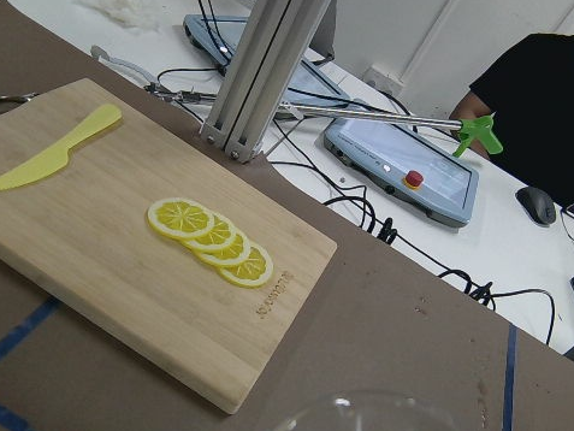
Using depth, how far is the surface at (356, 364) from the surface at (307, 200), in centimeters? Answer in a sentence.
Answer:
Taking depth into account, the surface at (356, 364) and the surface at (307, 200) are 21.9 cm apart.
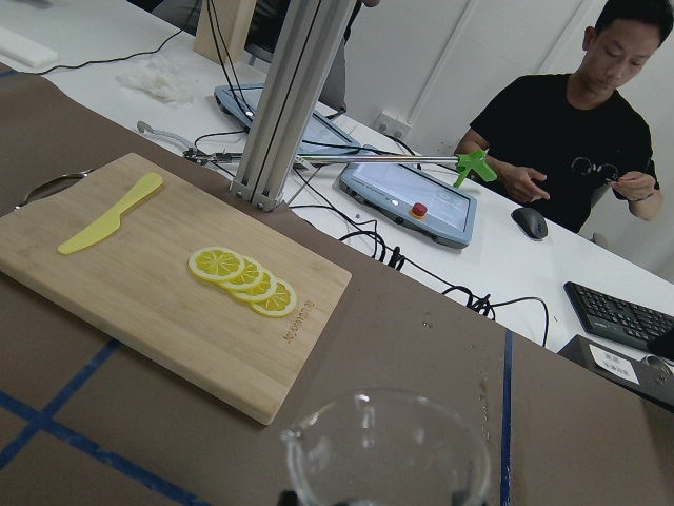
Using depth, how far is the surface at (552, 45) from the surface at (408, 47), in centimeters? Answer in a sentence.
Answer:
Taking depth into account, the surface at (552, 45) and the surface at (408, 47) are 64.2 cm apart.
